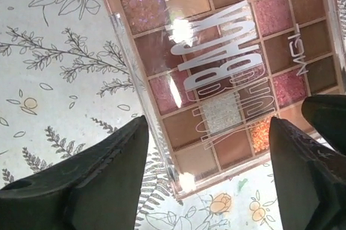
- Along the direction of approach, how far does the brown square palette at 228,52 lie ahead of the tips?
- About 2.8 cm, forward only.
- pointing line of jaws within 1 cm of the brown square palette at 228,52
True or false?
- False
